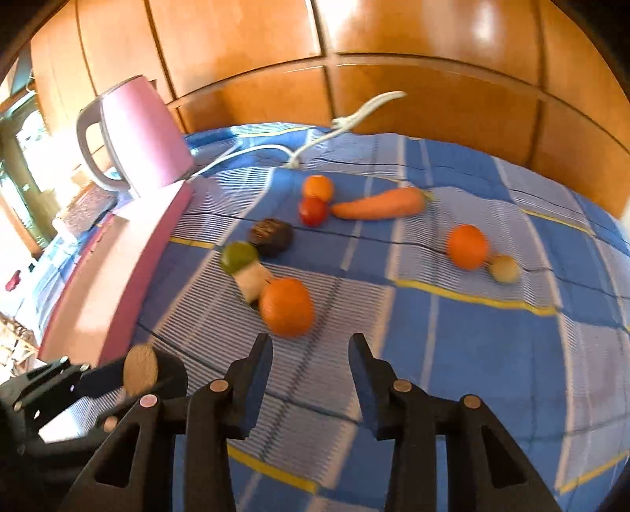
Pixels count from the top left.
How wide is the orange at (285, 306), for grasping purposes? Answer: 1.4 in wide.
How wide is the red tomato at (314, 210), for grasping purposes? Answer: 1.1 in wide.
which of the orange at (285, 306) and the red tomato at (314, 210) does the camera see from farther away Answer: The red tomato is farther.
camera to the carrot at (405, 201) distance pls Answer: It's about 8.4 in away.
